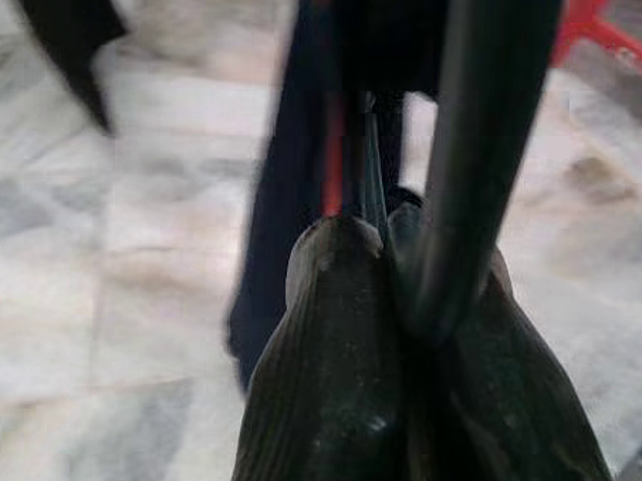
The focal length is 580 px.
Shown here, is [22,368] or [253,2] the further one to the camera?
[253,2]

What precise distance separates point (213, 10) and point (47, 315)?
0.61 meters

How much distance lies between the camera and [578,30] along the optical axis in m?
0.94

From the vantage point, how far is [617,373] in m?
0.81

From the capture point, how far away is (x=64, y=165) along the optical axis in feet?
3.00

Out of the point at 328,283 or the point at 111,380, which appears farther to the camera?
the point at 111,380

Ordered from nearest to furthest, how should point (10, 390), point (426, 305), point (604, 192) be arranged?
point (426, 305)
point (10, 390)
point (604, 192)

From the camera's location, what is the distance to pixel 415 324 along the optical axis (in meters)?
0.07

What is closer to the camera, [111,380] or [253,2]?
[111,380]

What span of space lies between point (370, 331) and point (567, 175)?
3.187 ft

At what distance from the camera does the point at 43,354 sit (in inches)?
31.50

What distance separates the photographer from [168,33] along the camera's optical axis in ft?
3.38

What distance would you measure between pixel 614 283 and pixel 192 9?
0.88 metres

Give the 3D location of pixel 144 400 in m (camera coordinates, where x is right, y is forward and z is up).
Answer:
(-0.230, 0.774, -0.209)

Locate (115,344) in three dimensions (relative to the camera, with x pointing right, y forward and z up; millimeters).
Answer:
(-279, 806, -141)

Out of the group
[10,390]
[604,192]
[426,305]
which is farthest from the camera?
[604,192]

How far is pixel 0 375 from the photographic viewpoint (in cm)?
78.7

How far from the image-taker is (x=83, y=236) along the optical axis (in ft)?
2.85

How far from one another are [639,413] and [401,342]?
0.88m

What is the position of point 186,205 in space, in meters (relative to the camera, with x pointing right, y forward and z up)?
(-0.205, 0.891, 0.055)

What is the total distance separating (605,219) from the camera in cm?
90.4

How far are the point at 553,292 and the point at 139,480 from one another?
62.4cm

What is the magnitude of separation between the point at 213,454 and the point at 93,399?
0.17 m
